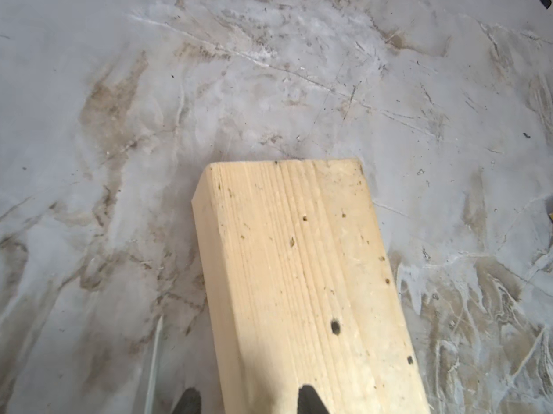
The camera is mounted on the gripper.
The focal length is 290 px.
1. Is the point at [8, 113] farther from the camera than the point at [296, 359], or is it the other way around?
the point at [8, 113]
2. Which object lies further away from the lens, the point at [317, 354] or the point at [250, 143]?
the point at [250, 143]
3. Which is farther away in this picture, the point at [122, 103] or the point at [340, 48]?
the point at [340, 48]
